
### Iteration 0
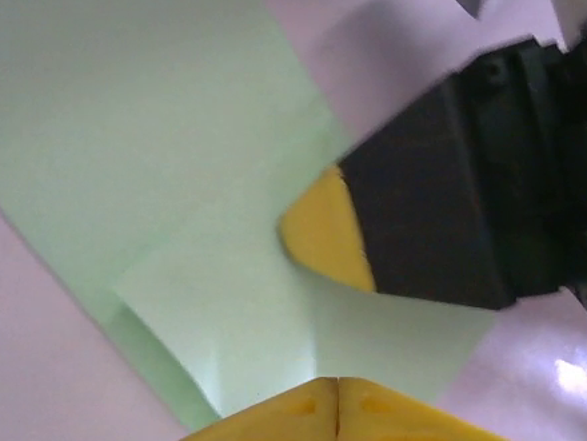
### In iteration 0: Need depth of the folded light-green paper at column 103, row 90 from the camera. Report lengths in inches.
Roughly 5.8in


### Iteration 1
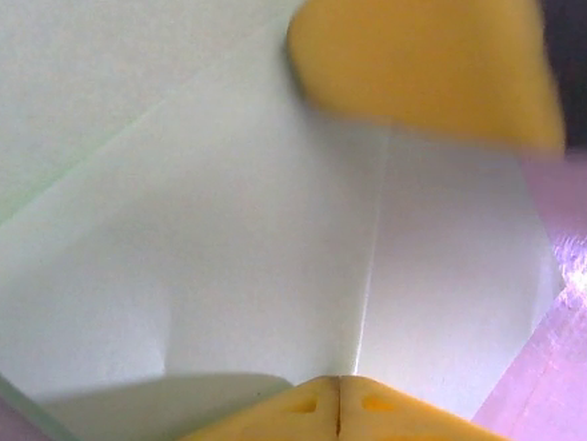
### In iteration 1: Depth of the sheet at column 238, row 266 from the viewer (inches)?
Roughly 3.3in

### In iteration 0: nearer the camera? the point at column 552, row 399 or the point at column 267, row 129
The point at column 267, row 129

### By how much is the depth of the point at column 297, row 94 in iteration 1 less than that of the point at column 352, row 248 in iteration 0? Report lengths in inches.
2.1in

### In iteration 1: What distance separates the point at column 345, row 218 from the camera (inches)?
Roughly 3.7in

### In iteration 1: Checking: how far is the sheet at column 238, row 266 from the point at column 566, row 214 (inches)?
Roughly 3.7in

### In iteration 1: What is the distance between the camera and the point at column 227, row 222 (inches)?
Roughly 3.2in

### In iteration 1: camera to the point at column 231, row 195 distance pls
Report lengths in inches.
Roughly 3.2in

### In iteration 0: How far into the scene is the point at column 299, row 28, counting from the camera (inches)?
Roughly 7.0in

